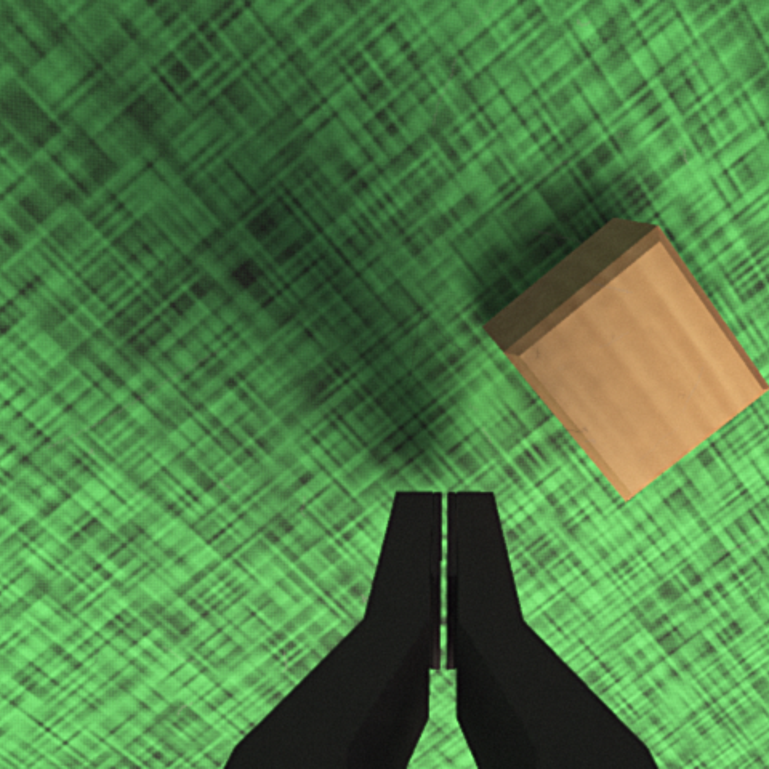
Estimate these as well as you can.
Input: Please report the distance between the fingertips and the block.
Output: 4.0 centimeters
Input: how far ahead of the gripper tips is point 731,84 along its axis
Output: 3.3 centimeters
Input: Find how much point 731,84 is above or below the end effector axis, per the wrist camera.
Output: 6.5 centimeters up
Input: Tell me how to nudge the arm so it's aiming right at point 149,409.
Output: 4.9 centimeters left, 1.5 centimeters up
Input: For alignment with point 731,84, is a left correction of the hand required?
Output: nope
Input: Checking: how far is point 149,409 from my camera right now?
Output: 12.1 centimeters
